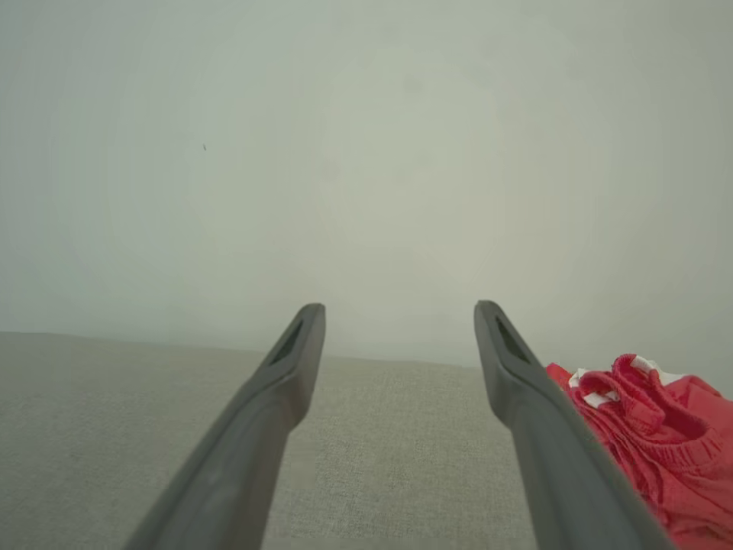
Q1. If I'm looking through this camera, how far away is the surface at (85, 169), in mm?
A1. ~666 mm

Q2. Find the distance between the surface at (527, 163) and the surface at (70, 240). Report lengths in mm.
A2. ~770 mm

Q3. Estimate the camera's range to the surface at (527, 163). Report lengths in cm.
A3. ~52.0 cm

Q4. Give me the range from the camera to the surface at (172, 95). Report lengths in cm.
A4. ~60.4 cm

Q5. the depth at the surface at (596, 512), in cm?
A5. ~5.0 cm

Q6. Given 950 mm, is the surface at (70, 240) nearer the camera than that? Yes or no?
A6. yes

